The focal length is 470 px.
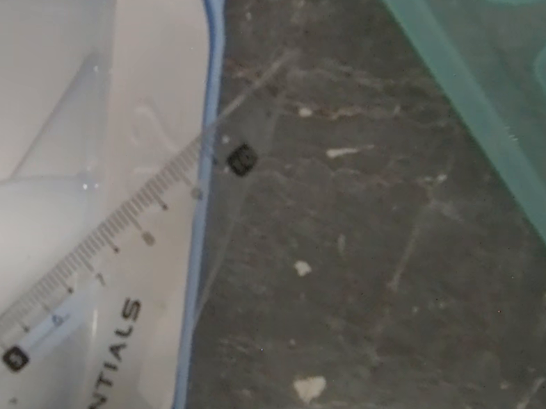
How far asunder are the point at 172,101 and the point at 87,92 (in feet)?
0.05

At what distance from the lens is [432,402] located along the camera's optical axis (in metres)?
0.14

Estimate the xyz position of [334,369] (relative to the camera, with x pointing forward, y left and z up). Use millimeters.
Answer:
(123, -13, -37)

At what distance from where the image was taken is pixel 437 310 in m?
0.13

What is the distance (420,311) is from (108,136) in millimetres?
88

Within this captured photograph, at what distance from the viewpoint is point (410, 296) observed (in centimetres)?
12.9

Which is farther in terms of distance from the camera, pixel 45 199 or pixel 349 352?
pixel 349 352

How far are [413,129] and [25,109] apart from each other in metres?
0.09

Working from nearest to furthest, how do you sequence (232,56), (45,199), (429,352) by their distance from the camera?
(45,199) → (232,56) → (429,352)

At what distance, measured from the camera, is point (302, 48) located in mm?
111

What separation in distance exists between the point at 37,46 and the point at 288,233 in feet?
0.22

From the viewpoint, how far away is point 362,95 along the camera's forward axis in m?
0.12

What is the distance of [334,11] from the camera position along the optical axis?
0.11 metres

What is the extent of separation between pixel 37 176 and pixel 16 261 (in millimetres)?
15

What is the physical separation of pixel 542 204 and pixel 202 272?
8.3cm

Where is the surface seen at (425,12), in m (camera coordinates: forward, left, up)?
(0.121, -0.030, 0.039)

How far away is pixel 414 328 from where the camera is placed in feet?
0.43

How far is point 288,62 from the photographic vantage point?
0.360ft

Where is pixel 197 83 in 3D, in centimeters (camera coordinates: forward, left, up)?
(8.5, 1.4, 2.0)

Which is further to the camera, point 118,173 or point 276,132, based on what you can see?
point 276,132

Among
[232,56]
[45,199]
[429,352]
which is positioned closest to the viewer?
[45,199]

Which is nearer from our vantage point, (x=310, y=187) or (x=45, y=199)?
(x=45, y=199)

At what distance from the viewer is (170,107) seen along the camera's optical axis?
0.273ft
